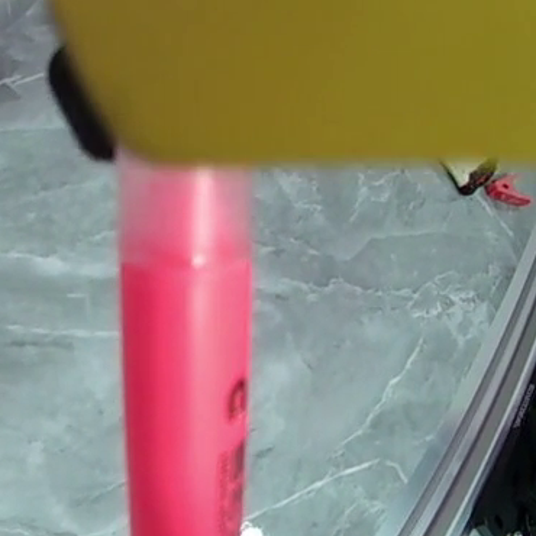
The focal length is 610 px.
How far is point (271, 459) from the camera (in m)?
0.275
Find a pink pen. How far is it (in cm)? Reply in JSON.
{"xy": [187, 273], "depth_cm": 6.0}
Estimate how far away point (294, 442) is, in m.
0.283
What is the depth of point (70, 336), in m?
0.249
